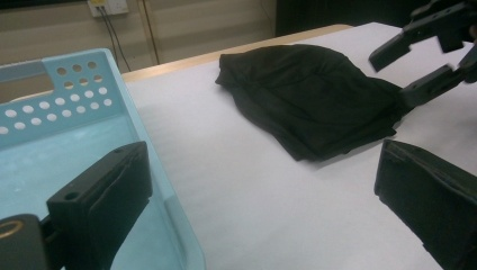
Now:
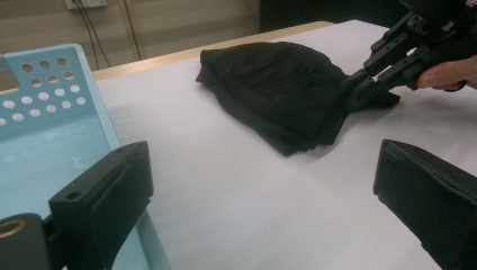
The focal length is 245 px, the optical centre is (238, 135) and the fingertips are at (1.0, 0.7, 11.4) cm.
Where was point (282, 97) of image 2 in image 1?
[300, 98]
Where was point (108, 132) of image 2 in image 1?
[140, 131]
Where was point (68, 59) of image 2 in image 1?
[97, 62]
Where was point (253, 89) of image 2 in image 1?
[271, 91]
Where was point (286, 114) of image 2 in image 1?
[304, 115]
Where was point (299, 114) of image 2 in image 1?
[317, 115]
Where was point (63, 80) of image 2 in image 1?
[93, 82]
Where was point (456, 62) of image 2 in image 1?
out of view
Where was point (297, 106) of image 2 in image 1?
[315, 107]
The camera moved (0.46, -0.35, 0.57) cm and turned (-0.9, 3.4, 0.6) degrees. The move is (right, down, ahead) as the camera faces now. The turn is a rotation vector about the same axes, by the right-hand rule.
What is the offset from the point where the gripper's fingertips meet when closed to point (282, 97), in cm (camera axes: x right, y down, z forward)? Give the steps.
Match in image 1: (300, 98)
Lens distortion: small
Corrected for the turn = (300, 98) rotated by (0.9, -3.4, -0.6) degrees = (284, 94)
Parallax in y = 94 - 97 = -3 px, too small to triangulate
Depth by eye ≈ 28.5 cm
Right of the camera = (x - centre x) * depth / focal length = (282 - 238) * 28.5 / 245 = 5.1 cm
Down from the camera = (y - centre y) * depth / focal length = (97 - 135) * 28.5 / 245 = -4.4 cm
From the fingertips = (right, down, depth) - fingertips = (5.1, -4.4, 28.5) - (1.0, 0.7, 11.4) = (4.1, -5.1, 17.1) cm
Between the fingers? no
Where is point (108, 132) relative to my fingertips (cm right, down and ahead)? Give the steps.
Match in image 1: (140, 131)
Lens distortion: small, but the shift is too small to rely on once the turn is undone
Depth by eye ≈ 13.8 cm
Right of the camera = (x - centre x) * depth / focal length = (108 - 238) * 13.8 / 245 = -7.3 cm
Down from the camera = (y - centre y) * depth / focal length = (132 - 135) * 13.8 / 245 = -0.2 cm
From the fingertips = (right, down, depth) - fingertips = (-7.3, -0.2, 13.8) - (1.0, 0.7, 11.4) = (-8.3, -0.9, 2.4) cm
Between the fingers? no
